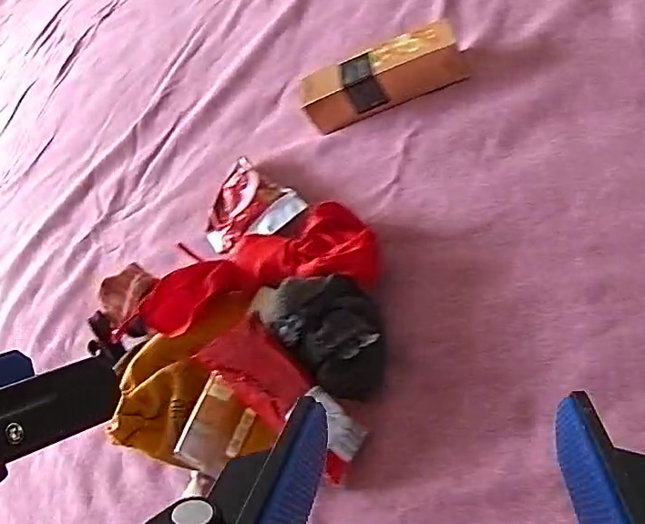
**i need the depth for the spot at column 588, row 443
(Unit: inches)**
3.7 in.

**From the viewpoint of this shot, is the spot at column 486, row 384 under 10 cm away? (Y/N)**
N.

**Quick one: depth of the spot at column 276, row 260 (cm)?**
35.1 cm.

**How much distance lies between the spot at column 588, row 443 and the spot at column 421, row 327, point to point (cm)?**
23.2 cm.

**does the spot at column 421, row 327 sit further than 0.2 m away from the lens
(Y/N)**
Y.

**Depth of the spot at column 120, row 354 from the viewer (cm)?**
40.9 cm.

